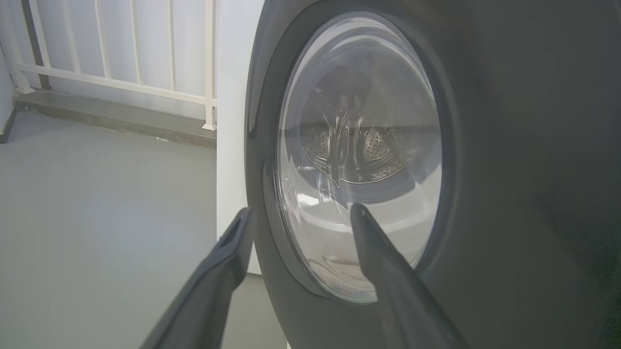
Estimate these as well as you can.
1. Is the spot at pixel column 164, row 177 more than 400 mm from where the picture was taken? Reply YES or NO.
YES.
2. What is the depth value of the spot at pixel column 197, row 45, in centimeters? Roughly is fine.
108 cm.
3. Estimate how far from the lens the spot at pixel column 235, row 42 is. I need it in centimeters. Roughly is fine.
38 cm.
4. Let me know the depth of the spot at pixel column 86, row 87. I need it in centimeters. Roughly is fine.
127 cm.
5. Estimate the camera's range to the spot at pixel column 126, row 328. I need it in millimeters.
487 mm.
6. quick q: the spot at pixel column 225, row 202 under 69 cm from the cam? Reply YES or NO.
YES.
